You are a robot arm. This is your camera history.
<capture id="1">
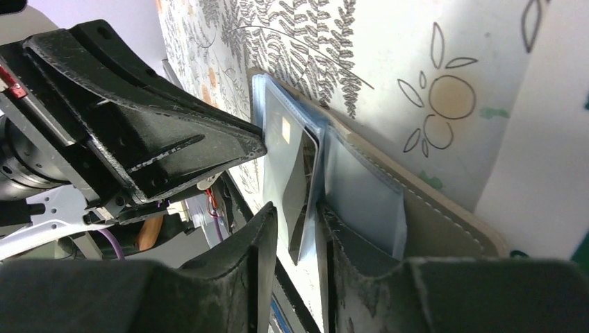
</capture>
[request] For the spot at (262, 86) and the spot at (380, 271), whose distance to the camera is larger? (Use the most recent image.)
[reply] spot at (262, 86)
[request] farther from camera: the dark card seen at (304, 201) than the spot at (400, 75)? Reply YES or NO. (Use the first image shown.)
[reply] YES.
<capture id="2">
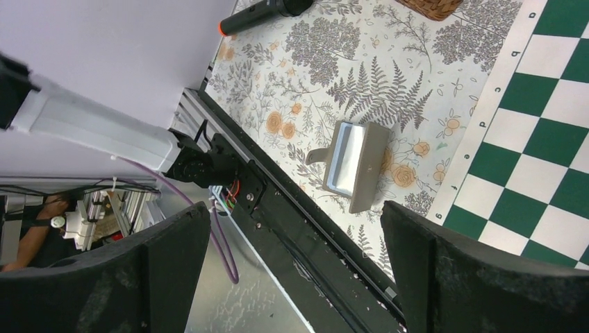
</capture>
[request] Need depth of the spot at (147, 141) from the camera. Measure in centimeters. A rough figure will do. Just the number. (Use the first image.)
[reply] 17
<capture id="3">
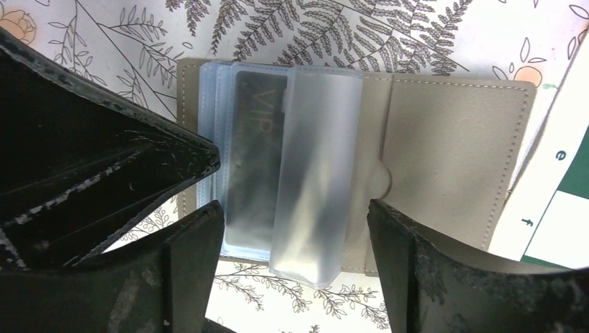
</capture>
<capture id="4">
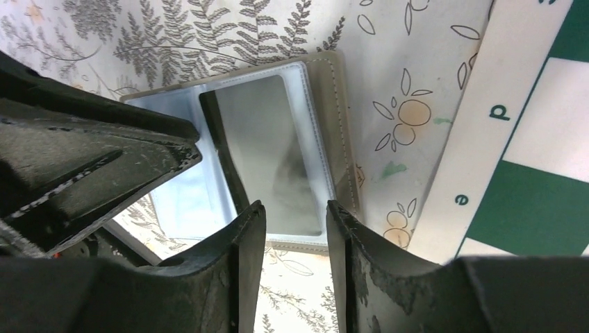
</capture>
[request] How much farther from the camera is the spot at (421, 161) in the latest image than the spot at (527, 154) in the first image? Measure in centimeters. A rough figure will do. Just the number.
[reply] 7
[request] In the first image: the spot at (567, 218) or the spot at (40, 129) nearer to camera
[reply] spot at (567, 218)
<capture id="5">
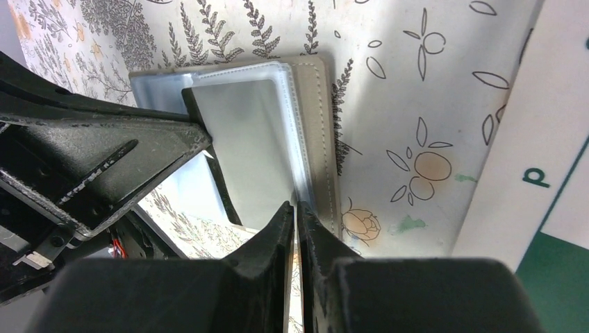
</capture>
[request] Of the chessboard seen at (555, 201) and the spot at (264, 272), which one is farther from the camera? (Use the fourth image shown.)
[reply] spot at (264, 272)
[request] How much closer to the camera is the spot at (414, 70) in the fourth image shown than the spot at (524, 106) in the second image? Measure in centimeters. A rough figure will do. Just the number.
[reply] 17
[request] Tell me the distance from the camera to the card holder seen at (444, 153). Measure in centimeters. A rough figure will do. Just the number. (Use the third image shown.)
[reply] 15
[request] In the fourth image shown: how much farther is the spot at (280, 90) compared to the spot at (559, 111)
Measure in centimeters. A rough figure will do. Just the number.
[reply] 4
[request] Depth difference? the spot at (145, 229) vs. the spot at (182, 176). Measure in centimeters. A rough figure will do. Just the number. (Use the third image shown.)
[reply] 4
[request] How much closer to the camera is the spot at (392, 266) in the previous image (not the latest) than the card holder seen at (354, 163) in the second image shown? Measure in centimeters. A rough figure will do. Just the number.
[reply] 32
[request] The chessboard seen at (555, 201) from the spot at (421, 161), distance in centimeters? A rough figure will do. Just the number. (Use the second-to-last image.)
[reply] 5
